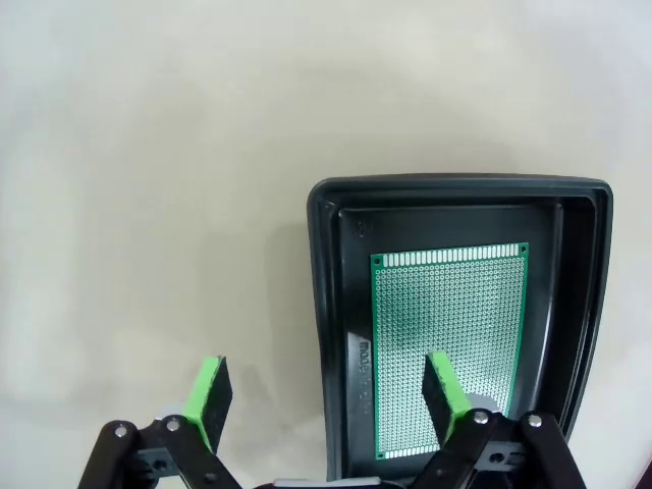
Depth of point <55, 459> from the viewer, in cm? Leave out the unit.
19.0
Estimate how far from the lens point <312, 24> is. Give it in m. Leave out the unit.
0.142
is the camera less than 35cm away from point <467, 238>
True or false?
true
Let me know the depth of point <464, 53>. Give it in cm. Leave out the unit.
14.6
